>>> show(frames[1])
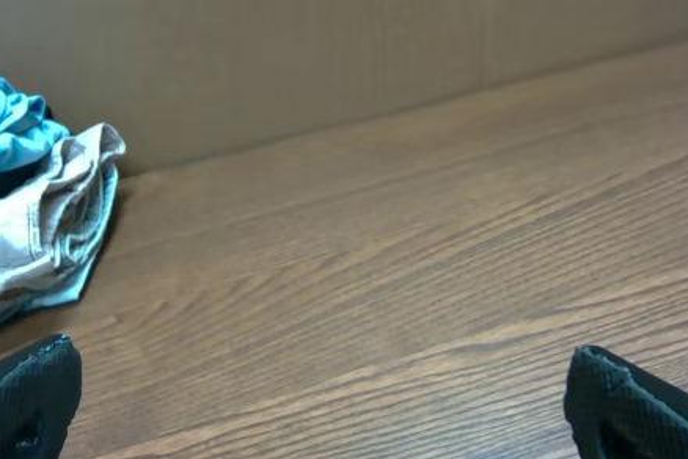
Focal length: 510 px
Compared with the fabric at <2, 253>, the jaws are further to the right in the image.
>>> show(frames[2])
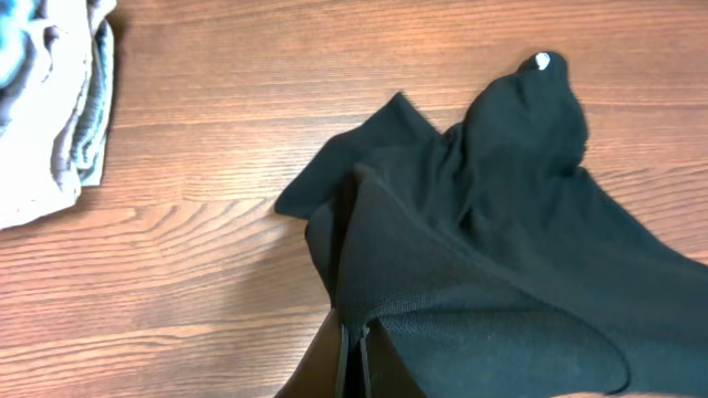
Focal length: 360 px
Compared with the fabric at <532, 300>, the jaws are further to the left in the image.
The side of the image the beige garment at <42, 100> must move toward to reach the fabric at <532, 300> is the right.
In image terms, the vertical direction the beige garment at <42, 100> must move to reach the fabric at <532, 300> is down.
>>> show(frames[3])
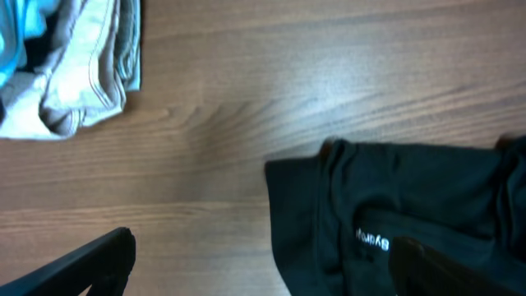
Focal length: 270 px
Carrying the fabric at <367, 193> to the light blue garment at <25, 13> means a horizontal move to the left in the frame.
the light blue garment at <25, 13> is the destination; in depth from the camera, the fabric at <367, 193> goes closer
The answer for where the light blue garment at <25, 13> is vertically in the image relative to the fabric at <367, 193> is up.
